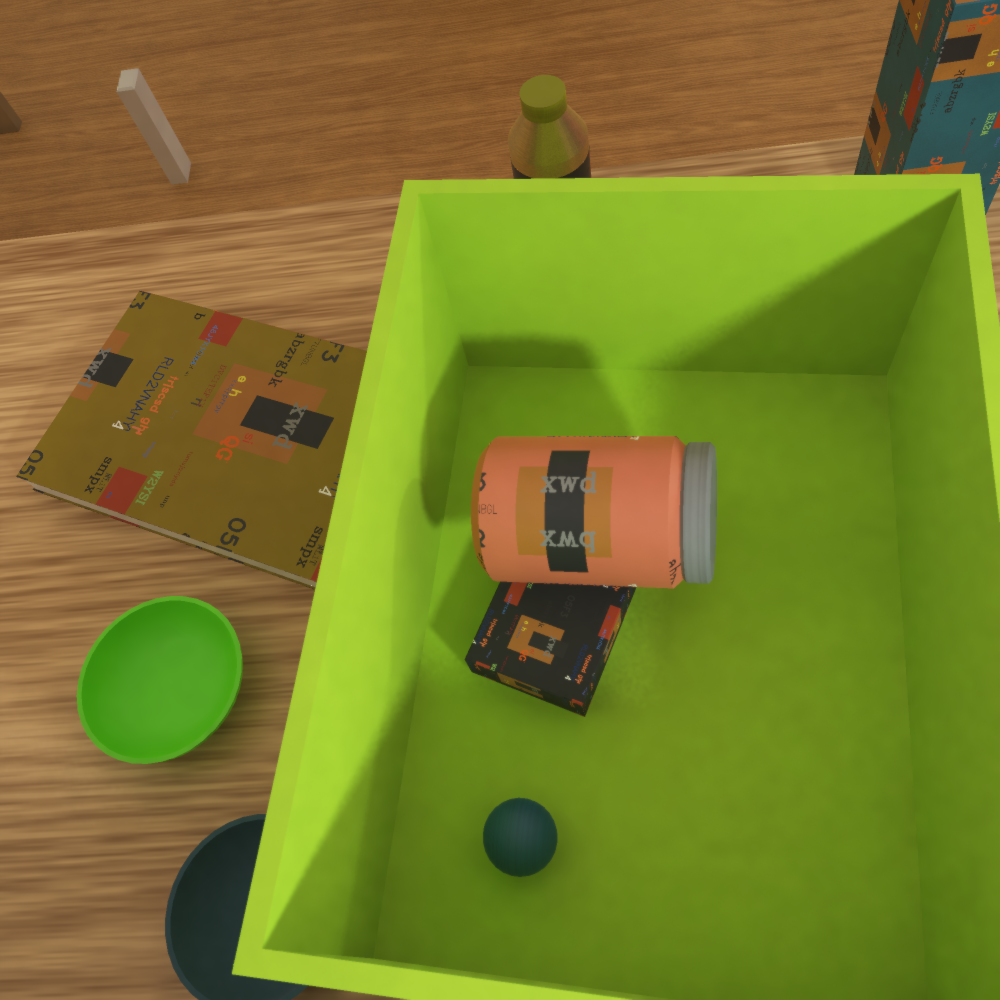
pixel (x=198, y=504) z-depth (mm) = 633
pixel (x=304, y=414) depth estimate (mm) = 654
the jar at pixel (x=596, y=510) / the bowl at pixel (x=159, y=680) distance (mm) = 306
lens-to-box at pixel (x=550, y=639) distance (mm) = 550
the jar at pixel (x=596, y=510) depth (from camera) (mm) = 484
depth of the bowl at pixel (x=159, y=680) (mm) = 599
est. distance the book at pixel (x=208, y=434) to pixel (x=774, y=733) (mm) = 414
